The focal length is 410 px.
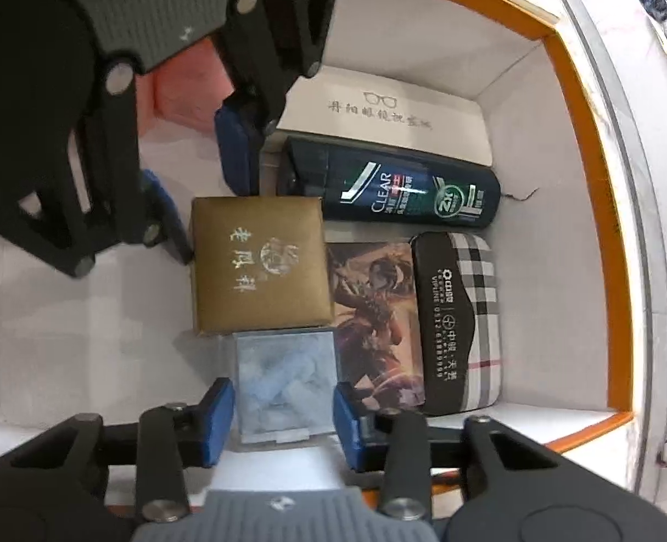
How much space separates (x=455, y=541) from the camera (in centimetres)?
4.8

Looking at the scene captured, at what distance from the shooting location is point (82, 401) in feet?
0.53

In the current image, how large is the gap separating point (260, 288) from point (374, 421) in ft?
0.20

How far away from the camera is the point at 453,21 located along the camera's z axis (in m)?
0.18

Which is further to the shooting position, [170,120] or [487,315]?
[487,315]

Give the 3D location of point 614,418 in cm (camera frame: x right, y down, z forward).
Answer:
(12.9, 6.3, 14.4)

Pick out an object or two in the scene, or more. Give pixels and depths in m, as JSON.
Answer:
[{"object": "orange-rimmed box", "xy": [583, 106], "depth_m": 0.177}]

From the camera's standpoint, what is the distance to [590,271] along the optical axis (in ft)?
0.58

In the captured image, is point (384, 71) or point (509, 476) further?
point (384, 71)

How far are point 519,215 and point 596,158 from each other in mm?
61

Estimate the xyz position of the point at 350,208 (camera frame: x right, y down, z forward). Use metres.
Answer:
(0.009, -0.032, 0.208)

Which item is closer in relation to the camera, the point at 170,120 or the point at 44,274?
the point at 44,274

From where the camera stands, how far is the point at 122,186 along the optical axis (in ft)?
0.30

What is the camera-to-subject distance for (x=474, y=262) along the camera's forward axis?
229 mm

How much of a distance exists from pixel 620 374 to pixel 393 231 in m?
0.14

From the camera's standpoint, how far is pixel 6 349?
5.97 inches

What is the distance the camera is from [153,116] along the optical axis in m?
0.19

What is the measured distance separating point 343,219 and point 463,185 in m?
0.07
